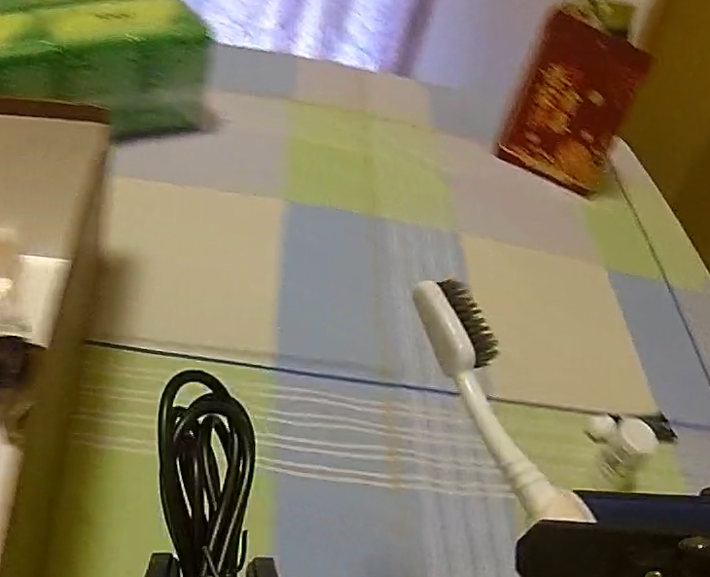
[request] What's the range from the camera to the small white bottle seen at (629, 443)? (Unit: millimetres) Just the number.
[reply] 413
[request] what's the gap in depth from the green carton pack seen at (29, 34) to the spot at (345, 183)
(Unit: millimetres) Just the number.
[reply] 127
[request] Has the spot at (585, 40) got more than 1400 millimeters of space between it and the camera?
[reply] no
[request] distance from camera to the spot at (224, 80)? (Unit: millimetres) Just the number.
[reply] 698
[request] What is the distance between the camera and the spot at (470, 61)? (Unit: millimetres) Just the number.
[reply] 1372
